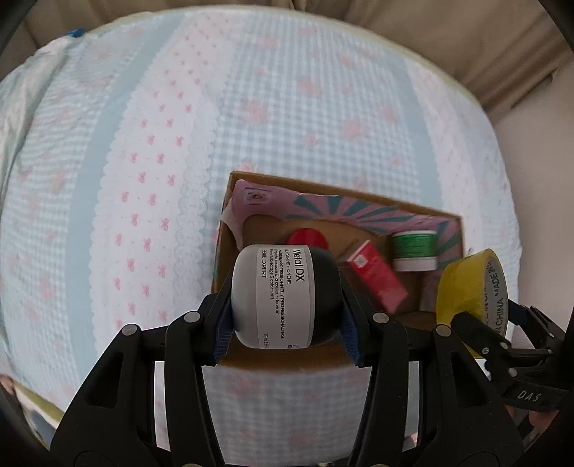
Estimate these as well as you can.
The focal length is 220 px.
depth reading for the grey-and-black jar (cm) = 8.6
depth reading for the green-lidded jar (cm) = 26.3
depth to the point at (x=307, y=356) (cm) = 18.4
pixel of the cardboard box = (x=377, y=196)
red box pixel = (x=377, y=275)
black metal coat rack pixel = no black metal coat rack in this image
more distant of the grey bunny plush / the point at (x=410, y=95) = no grey bunny plush in view
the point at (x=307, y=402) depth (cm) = 24.1
